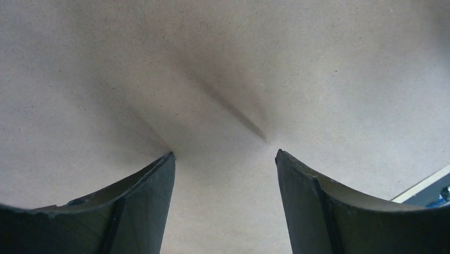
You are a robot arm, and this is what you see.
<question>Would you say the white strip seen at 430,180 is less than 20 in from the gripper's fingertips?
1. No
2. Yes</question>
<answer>2. Yes</answer>
